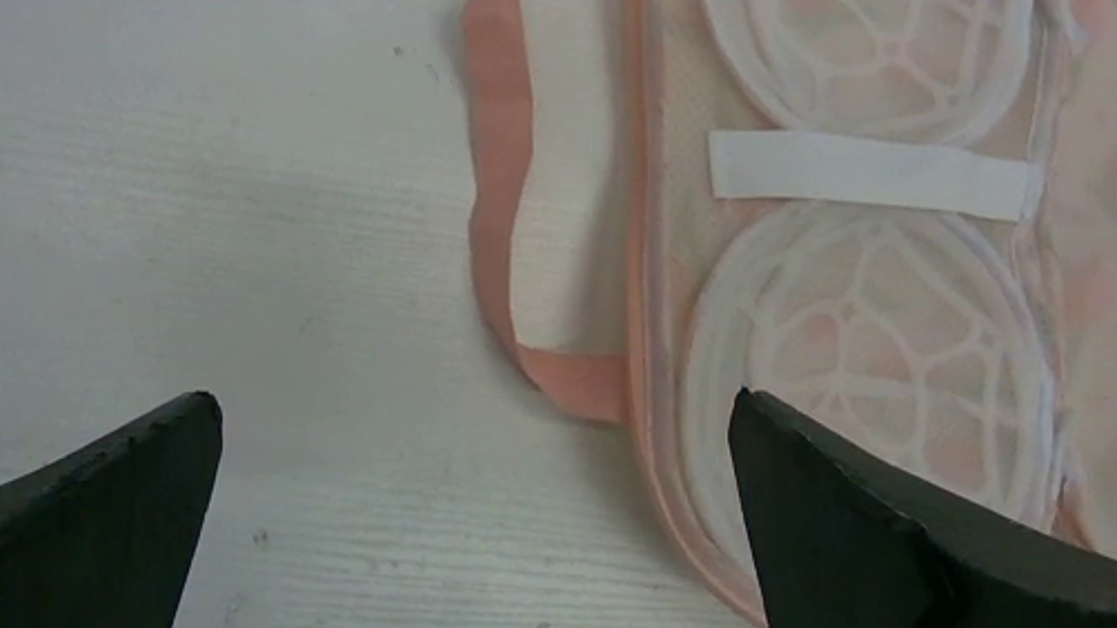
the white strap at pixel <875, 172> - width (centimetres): 2.4
